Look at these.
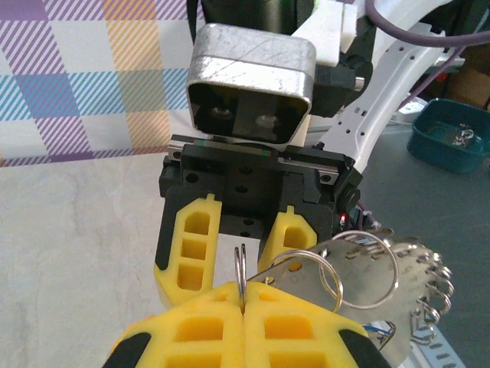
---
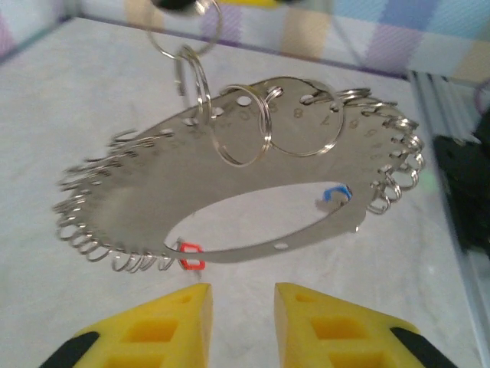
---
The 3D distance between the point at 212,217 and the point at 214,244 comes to 34 mm.
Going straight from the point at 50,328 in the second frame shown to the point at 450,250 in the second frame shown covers 417 mm.
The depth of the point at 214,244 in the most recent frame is 322 mm.
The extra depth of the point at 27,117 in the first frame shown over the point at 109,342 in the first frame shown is 237 mm.
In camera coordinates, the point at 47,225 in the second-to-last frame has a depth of 485 mm.
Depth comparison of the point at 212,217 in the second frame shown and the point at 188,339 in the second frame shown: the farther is the point at 212,217 in the second frame shown.
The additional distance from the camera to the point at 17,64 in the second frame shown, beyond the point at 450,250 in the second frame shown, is 169 mm.
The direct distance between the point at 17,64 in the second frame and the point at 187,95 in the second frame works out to 304 mm.
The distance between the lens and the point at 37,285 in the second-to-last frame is 406 mm.
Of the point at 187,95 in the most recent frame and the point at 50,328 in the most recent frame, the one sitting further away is the point at 187,95 in the most recent frame.
